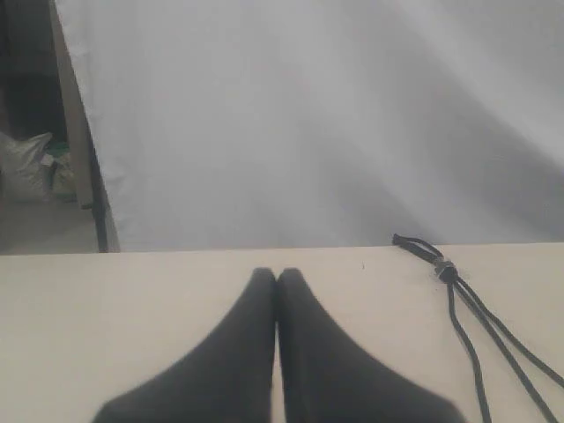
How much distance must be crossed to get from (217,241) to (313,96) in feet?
1.205

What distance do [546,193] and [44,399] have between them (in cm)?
97.9

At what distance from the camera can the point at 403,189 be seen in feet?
3.047

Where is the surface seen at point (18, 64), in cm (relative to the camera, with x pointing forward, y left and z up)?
(307.2, 183.3, 89.2)

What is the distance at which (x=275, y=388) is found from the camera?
99 millimetres

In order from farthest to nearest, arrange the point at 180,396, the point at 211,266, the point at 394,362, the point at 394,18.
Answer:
the point at 394,18
the point at 211,266
the point at 394,362
the point at 180,396

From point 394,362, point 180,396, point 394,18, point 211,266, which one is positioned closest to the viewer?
point 180,396

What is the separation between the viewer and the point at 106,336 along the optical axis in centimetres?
47.9

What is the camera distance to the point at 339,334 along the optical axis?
0.273 feet

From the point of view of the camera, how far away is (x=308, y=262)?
67.7 centimetres

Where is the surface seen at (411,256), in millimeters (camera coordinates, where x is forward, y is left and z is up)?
(708, -212, -105)

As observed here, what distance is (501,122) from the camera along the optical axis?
0.898m

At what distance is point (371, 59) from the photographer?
0.852m

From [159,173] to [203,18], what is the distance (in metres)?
0.312

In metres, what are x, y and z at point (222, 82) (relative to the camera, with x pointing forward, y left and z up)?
(0.844, 0.113, 0.213)

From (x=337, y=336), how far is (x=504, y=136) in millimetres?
950

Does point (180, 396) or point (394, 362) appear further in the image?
point (394, 362)

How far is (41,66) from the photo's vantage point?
308.0 centimetres

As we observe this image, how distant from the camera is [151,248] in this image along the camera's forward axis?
943 mm

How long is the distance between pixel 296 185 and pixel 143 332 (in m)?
0.489

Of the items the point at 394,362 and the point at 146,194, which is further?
the point at 146,194

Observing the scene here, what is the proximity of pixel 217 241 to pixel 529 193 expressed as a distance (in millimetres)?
682
